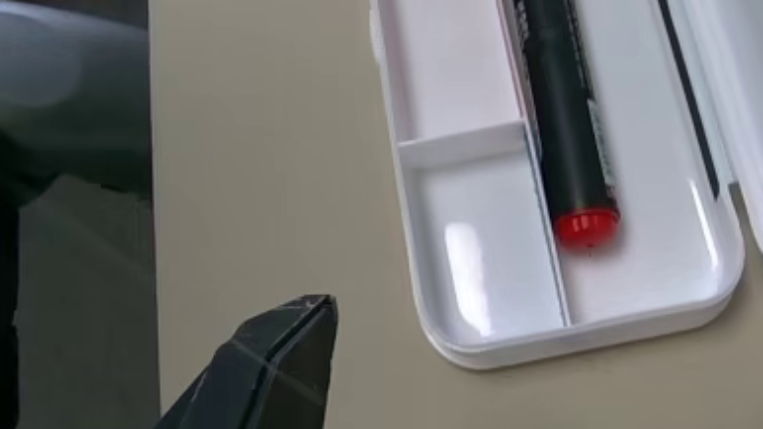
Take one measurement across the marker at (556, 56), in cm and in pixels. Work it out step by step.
True size ≈ 1.7 cm
Endpoints: (524, 63), (584, 51)
Size in the image = √((584 − 524)² + (63 − 51)²) = 61 px
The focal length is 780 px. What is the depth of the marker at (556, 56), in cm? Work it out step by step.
Distance = focal length × true size ÷ size in the image = 780 × 1.7 ÷ 61 = 21.7 cm
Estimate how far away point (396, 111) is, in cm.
23.2
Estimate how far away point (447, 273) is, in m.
0.22
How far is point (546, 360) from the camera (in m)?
0.21
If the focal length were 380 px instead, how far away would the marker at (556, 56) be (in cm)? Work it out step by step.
Distance = focal length × true size ÷ size in the image = 380 × 1.7 ÷ 61 = 10.6 cm
